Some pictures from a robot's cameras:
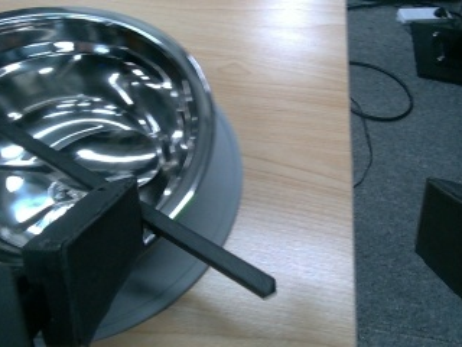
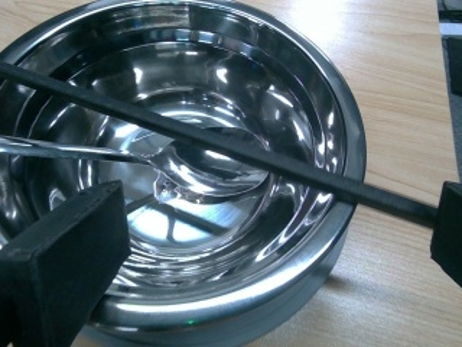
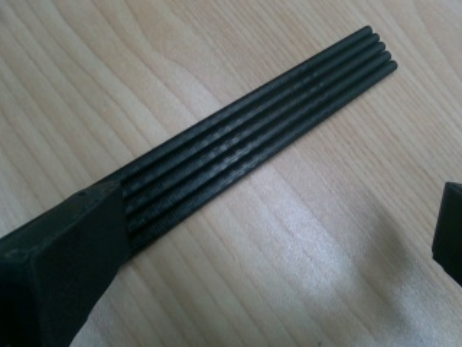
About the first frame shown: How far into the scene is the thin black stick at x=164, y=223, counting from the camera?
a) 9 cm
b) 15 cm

a)

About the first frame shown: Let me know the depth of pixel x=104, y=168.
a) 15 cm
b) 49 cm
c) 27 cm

a)

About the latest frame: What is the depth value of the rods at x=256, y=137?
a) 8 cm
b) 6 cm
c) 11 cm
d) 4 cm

c)

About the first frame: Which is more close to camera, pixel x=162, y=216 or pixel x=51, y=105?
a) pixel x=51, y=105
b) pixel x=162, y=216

b)

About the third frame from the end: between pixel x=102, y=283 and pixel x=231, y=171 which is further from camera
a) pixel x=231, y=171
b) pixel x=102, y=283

a)

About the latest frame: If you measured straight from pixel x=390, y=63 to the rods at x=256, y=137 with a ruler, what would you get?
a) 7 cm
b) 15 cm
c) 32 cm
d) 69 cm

a)

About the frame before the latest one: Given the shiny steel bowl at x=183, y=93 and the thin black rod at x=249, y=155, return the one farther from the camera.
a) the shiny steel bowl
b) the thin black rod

a)

